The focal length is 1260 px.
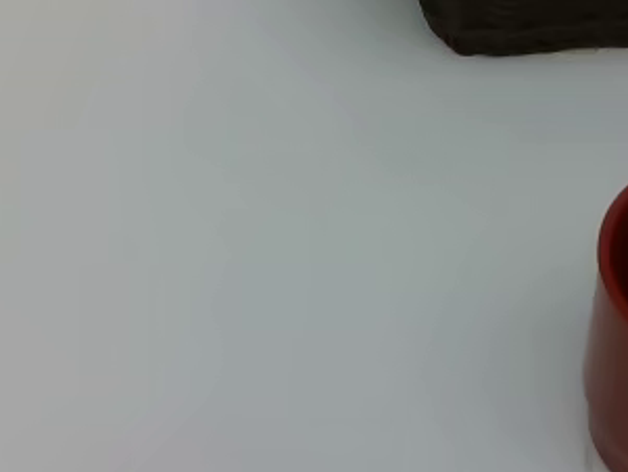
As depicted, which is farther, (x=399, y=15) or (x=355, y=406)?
(x=399, y=15)

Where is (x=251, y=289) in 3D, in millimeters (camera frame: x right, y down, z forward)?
(-23, 20, 476)

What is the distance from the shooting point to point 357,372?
452mm

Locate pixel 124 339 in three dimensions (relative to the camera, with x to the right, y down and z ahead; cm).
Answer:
(-6.9, 3.7, 46.3)

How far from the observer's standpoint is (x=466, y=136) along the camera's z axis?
0.527 m

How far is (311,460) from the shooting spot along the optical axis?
43.0 centimetres

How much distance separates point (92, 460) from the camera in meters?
0.431

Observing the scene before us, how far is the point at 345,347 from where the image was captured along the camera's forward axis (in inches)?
18.08

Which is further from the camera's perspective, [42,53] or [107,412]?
[42,53]

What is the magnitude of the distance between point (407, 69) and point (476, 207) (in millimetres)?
84

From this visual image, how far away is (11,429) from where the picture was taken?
44.0cm

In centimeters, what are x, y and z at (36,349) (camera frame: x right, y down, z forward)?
(-9.9, 4.1, 46.1)

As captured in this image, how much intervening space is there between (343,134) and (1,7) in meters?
0.174

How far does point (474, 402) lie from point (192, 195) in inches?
5.66

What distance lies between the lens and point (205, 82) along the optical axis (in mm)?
550

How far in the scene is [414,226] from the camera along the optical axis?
0.495 meters

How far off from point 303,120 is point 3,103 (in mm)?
126

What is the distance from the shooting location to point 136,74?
55.5 centimetres

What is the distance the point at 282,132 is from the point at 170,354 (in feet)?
0.385

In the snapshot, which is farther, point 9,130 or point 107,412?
point 9,130

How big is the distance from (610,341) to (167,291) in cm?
17.6
